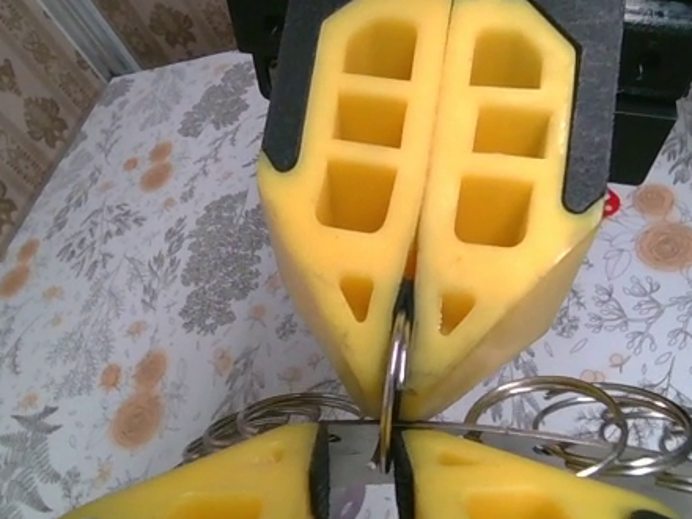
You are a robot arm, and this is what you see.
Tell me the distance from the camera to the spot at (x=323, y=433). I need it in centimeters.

8.7

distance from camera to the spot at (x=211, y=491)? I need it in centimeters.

7.3

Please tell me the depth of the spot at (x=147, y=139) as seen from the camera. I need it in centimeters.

71.2

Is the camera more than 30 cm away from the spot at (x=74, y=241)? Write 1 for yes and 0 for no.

1

